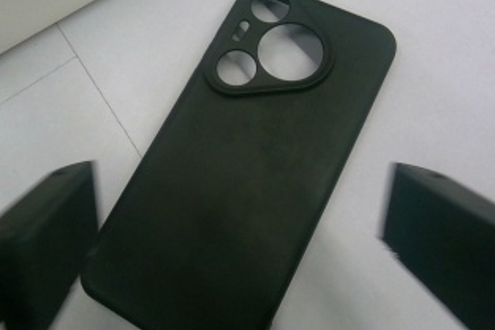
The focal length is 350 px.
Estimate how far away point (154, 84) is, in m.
0.169
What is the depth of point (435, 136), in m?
0.152
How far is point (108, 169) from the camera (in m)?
0.159
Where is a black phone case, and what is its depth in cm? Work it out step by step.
Pixel: (204, 236)
Edge pixels: (159, 132), (323, 208)
Apparent span = √((323 - 159)² + (208 - 132)²) = 181 px
Physical span ≈ 7.6 cm
Depth = focal length × physical span / apparent span = 350 × 7.6 / 181 = 14.7 cm
